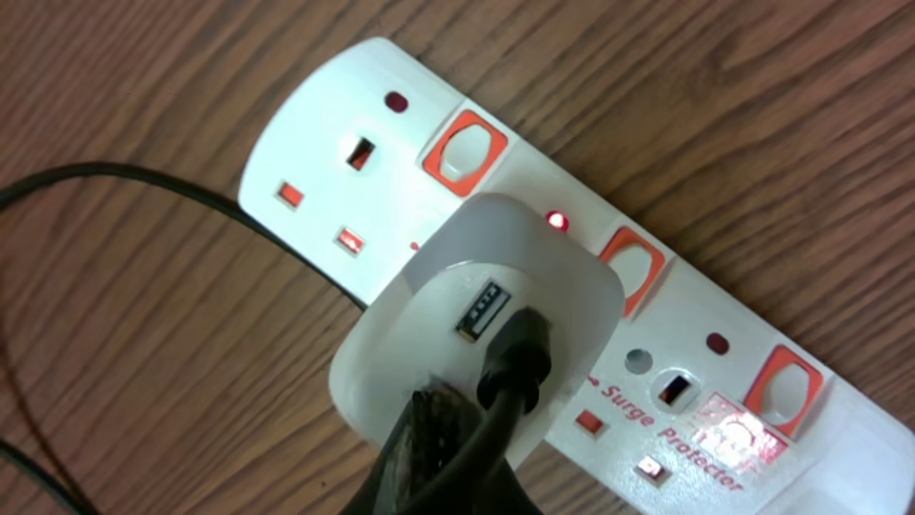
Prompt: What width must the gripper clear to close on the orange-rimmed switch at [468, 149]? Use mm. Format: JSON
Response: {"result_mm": 16}

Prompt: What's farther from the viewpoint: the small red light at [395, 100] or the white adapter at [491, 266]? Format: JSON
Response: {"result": "small red light"}

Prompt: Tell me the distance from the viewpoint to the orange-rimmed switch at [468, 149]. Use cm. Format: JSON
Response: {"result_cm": 12.8}

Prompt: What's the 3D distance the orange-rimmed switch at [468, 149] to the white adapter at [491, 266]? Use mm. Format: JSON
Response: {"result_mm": 45}

